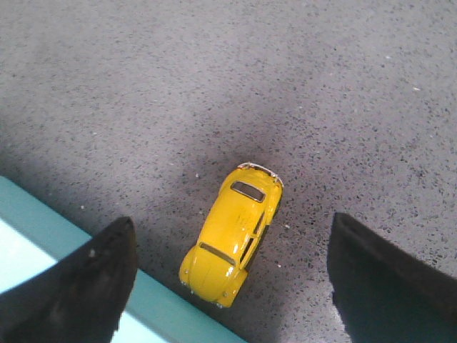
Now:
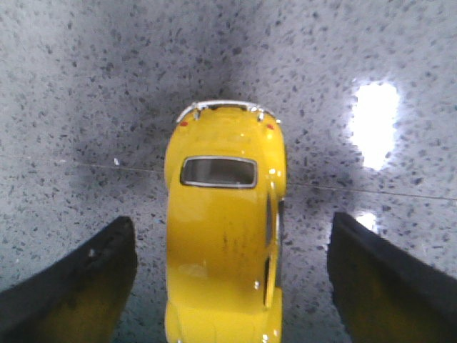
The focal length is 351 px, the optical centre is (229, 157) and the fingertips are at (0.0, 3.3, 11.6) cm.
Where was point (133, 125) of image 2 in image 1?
[214, 162]
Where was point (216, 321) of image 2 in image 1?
[213, 263]
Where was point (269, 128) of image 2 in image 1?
[277, 186]
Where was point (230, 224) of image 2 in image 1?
[244, 211]
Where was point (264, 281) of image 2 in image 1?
[245, 249]
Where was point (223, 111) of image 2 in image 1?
[260, 170]
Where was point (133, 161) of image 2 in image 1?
[204, 178]
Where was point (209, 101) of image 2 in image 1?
[255, 164]
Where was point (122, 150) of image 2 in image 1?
[202, 171]
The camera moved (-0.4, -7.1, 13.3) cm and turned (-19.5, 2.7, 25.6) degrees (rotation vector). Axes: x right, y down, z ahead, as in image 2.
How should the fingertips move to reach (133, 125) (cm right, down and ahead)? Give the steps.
In image 1: (214, 162)
Lens distortion: small
Without the rotation = (214, 162) rotated by (19.5, -2.7, -25.6) degrees = (173, 53)
Shift in y = 53 - 125 = -72 px
Pixels from centre = 53 - 157 = -104 px
Depth = (focal length * move down - pixels from centre * move ahead) / shift = (351 * (-7.1) - (-104) * 13.3) / (-72) = (-2492.1 - (-1383.2)) / (-72) = -1108.9 / (-72) = 15.4 cm
Right of the camera = (x - centre x) * depth / focal length = (133 - 229) * 15.4 / 351 = -4.2 cm
Down from the camera = (y - centre y) * depth / focal length = (125 - 157) * 15.4 / 351 = -1.4 cm
Offset = (right, down, depth) - fingertips = (-4.2, -1.4, 15.4) - (0.0, 3.3, 11.6) = (-4.2, -4.7, 3.8) cm
Is that point where the fingertips would close? no
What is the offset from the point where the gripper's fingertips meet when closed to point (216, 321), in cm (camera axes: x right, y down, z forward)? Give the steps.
In image 1: (213, 263)
Lens distortion: small
Without the rotation = (213, 263) rotated by (19.5, -2.7, -25.6) degrees = (217, 145)
Shift in y = 145 - 321 = -176 px
Pixels from centre = 145 - 157 = -12 px
Depth = (focal length * move down - pixels from centre * move ahead) / shift = (351 * (-7.1) - (-12) * 13.3) / (-176) = (-2492.1 - (-159.6)) / (-176) = -2332.5 / (-176) = 13.3 cm
Right of the camera = (x - centre x) * depth / focal length = (216 - 229) * 13.3 / 351 = -0.5 cm
Down from the camera = (y - centre y) * depth / focal length = (321 - 157) * 13.3 / 351 = 6.2 cm
Offset = (right, down, depth) - fingertips = (-0.5, 6.2, 13.3) - (0.0, 3.3, 11.6) = (-0.5, 2.9, 1.7) cm
Is that point where the fingertips would close? no
